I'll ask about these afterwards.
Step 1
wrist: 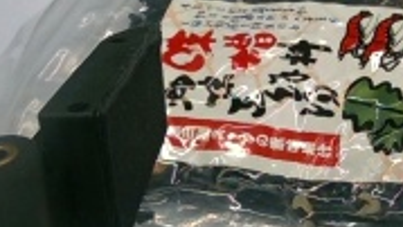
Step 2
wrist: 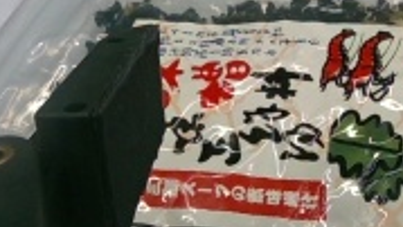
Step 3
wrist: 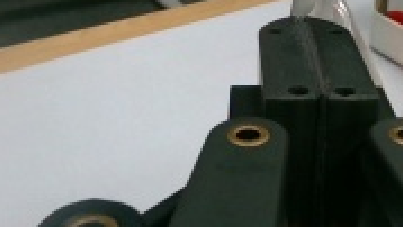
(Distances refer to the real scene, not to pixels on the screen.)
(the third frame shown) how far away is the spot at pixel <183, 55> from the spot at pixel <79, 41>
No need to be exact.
I get 114 millimeters.
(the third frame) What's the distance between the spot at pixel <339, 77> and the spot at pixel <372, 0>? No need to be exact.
I'd say 638 millimeters.
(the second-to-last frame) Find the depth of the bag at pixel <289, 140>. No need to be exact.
Approximately 170 millimeters.
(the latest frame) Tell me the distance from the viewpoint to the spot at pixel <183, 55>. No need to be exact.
525 millimeters, roughly.
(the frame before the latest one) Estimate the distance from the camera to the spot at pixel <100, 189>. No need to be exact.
I'd say 82 millimeters.
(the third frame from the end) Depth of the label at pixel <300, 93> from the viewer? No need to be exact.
Its depth is about 192 millimeters.
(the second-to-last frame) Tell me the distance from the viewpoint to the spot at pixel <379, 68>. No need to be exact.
185 millimeters from the camera.
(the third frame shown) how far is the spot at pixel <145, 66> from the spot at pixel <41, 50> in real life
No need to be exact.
Roughly 113 millimeters.
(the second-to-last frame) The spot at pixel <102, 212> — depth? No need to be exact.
83 millimeters.
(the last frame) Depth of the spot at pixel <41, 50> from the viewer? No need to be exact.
The spot at pixel <41, 50> sits about 531 millimeters away.
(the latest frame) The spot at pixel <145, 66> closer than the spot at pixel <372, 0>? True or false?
true
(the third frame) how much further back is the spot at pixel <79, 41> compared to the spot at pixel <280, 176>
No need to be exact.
It's 477 millimeters deeper.
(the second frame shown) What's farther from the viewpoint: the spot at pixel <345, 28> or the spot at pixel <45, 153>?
That would be the spot at pixel <345, 28>.
